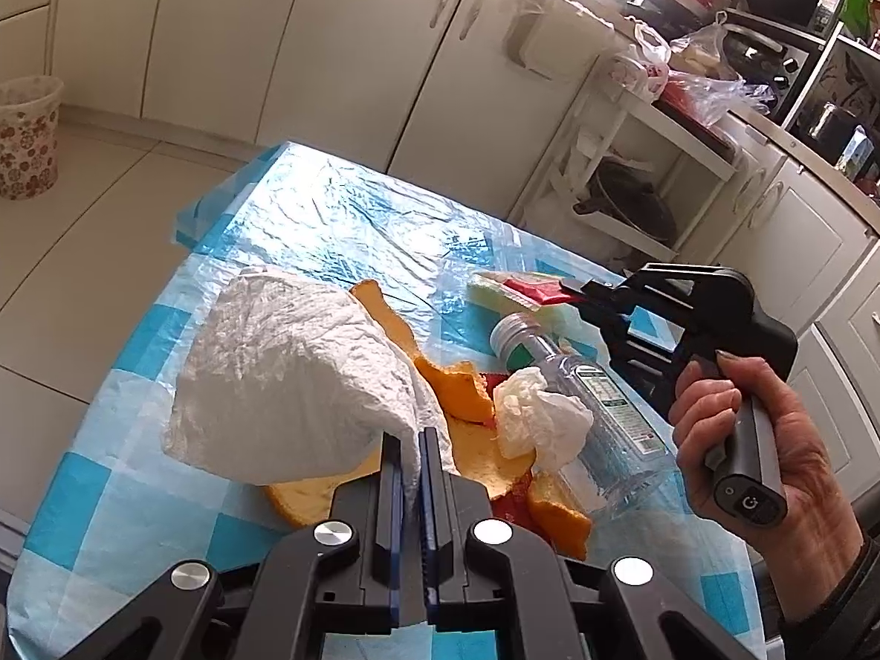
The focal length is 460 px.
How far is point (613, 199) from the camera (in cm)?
101.0
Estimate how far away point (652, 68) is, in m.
0.81
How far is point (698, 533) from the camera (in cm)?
28.3
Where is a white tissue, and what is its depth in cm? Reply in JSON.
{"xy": [542, 421], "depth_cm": 24.8}
